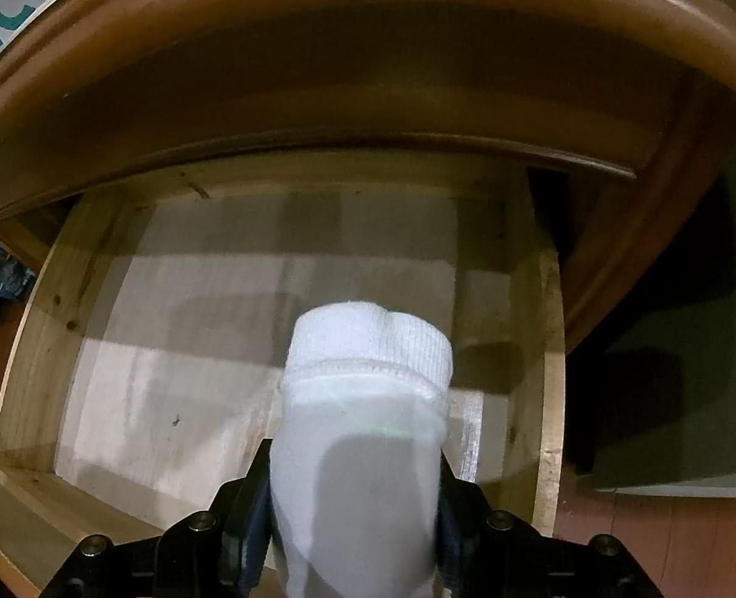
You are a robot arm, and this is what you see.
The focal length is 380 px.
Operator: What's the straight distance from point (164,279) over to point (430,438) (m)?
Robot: 0.268 meters.
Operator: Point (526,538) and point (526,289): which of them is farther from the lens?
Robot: Point (526,289).
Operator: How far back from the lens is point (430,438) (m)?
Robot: 0.095 meters.
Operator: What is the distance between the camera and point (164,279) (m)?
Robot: 0.280 meters.
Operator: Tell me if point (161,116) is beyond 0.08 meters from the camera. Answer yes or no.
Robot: Yes.
